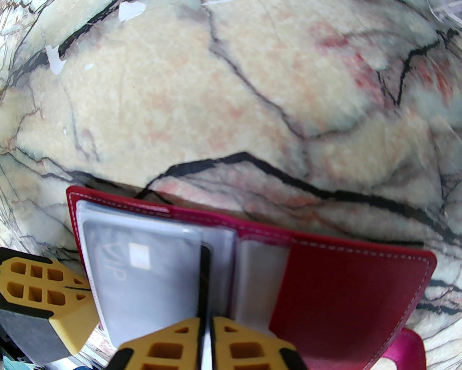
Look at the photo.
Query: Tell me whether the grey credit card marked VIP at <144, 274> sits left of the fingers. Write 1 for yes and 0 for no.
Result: 1
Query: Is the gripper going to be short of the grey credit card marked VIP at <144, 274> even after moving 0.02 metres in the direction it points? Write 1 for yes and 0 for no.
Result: 0
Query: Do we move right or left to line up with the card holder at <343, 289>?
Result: right
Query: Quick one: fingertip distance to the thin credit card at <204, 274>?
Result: approximately 0.8 inches
